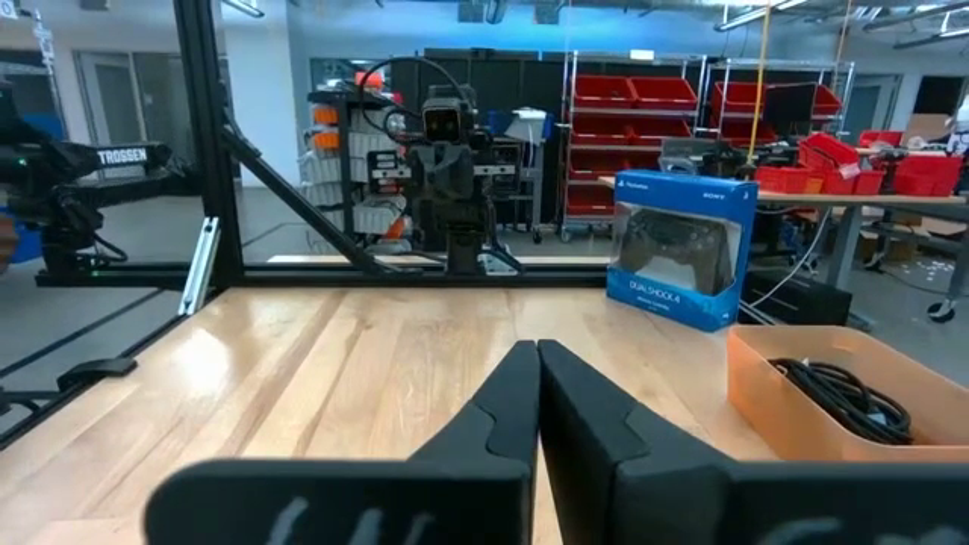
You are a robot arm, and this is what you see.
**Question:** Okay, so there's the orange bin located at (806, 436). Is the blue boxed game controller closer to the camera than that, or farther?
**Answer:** farther

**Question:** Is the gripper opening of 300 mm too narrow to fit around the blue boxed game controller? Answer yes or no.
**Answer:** no

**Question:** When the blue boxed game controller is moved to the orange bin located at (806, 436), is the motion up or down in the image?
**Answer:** down

